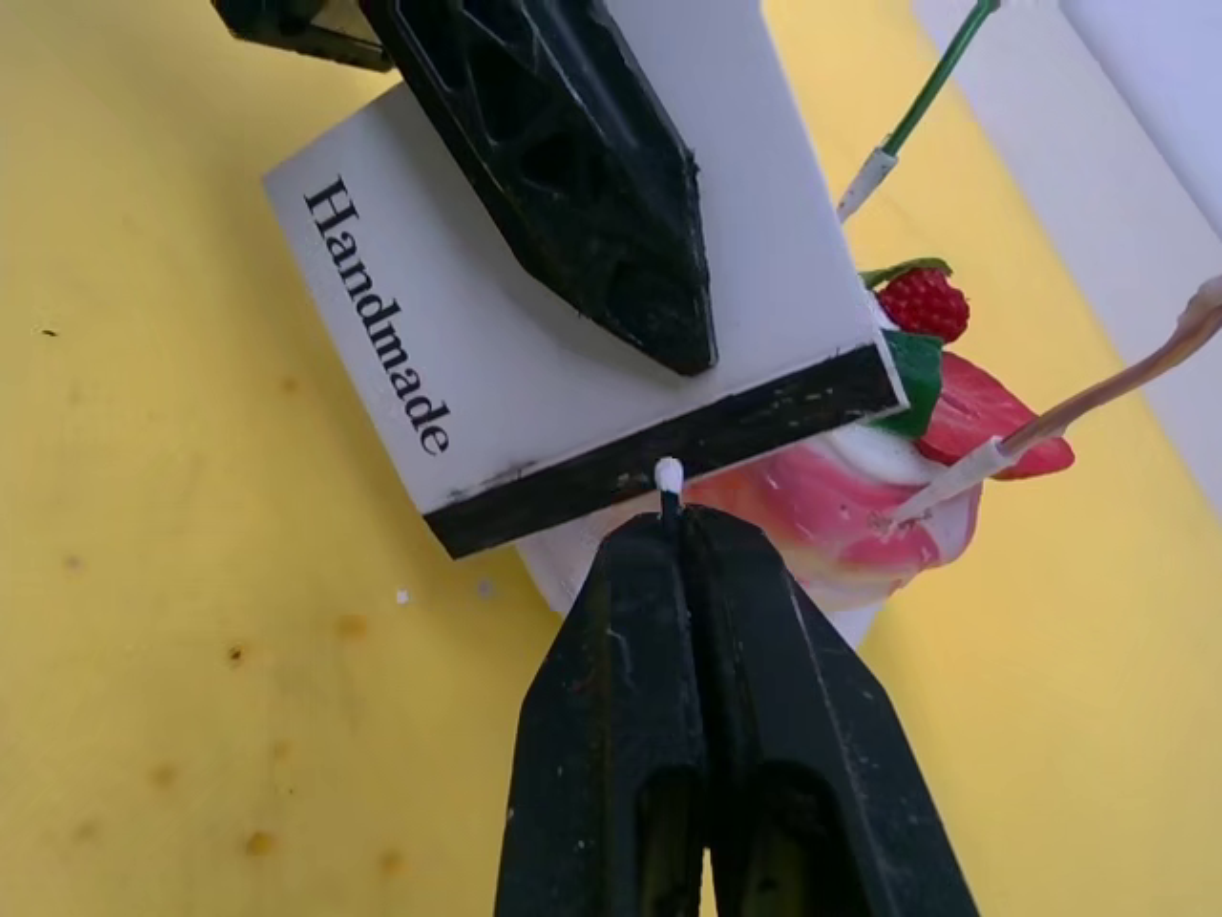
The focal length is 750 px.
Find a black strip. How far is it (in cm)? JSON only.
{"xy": [842, 390], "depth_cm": 11.7}
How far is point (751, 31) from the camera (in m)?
0.107
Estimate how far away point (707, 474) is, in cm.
12.3
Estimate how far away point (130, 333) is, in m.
0.164
